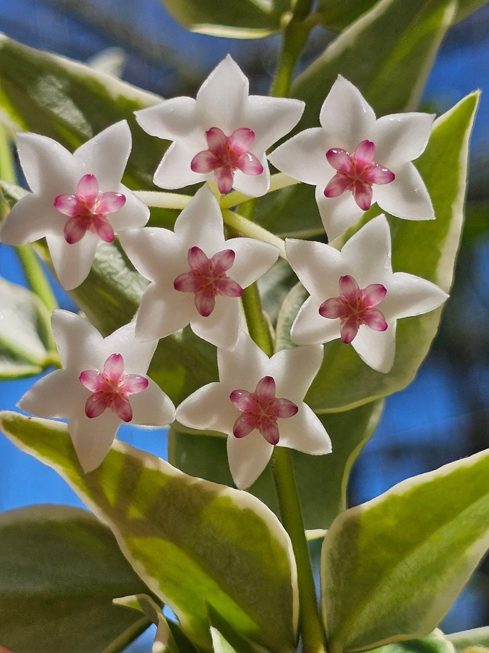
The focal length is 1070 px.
In reality, the five-pointed petal arrangement at pixel (x=220, y=133) is 0.5 inches wide.
Measured across, the green leaf at pixel (x=413, y=259) comes to 0.4 inches.
